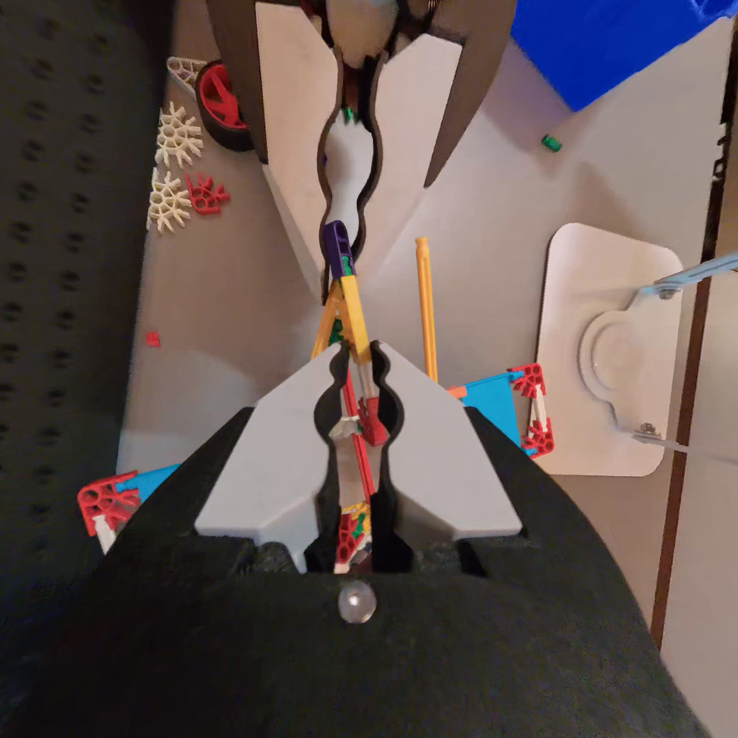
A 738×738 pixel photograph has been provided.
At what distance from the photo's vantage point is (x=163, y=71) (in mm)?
200

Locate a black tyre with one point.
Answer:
[220,106]

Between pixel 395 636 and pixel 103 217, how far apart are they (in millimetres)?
238

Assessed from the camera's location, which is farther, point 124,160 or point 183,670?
point 124,160

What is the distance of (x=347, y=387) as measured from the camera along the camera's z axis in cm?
19.5

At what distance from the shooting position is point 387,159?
0.124 metres

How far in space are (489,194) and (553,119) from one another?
0.315 feet

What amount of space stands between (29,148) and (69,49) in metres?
0.058

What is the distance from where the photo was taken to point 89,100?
17.8 cm

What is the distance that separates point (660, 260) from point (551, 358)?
162mm

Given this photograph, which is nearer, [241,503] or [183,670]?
[183,670]

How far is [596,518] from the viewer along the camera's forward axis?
1.050 feet

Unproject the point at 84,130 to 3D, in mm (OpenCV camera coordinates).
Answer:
(-156, -130, 177)

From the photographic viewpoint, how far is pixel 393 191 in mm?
131

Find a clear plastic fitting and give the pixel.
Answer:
(603,352)

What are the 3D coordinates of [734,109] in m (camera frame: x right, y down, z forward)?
(0.386, -0.274, 0.362)

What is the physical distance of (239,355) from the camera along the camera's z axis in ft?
0.733

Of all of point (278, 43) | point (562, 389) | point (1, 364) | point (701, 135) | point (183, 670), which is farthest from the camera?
point (701, 135)

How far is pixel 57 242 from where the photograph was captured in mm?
174
